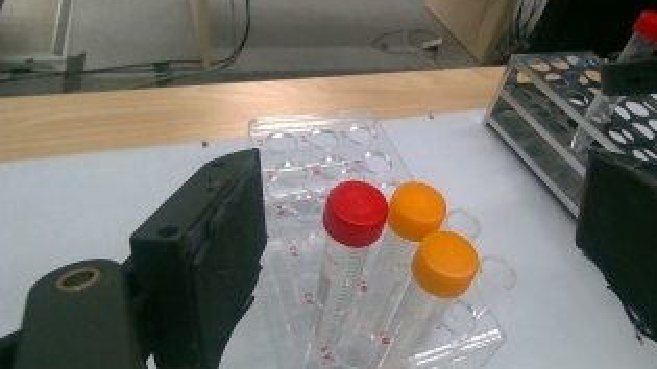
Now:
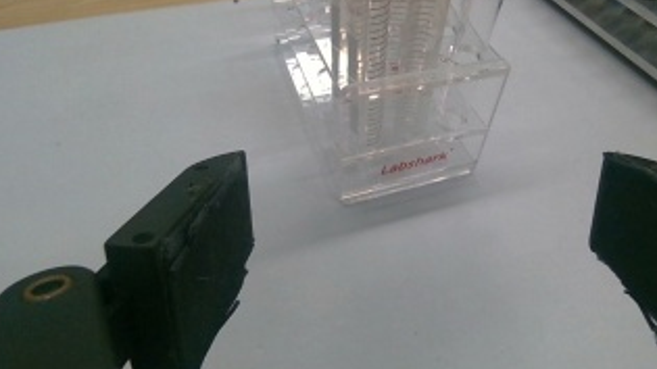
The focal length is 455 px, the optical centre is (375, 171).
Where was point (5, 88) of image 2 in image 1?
out of view
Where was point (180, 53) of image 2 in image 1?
[137, 217]
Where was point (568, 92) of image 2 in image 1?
[545, 288]
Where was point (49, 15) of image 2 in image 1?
out of view
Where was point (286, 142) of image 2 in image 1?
[250, 355]
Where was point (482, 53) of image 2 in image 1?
[478, 316]
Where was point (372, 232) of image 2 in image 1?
out of view
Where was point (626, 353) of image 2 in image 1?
out of view
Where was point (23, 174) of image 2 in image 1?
out of view
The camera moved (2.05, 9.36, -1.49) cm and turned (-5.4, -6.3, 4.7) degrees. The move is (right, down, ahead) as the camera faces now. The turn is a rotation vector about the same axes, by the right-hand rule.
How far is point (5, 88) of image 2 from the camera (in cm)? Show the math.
In image 1: out of view, so can't triangulate
Depth by eye: about 27.6 cm
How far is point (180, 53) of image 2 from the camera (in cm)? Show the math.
In image 1: (137, 217)
Lens distortion: small
Corrected for the turn = (137, 217) rotated by (5.4, 6.3, -4.7) degrees = (201, 189)
Disparity in y = 189 - 53 = 136 px
Pixels from centre = 189 - 171 = 18 px
Depth = (focal length * move down - pixels from centre * move ahead) / disparity = (455 * 9.36 - 18 * (-1.49)) / 136 = (4258.8 - (-26.82)) / 136 = 4285.62 / 136 = 31.5 cm
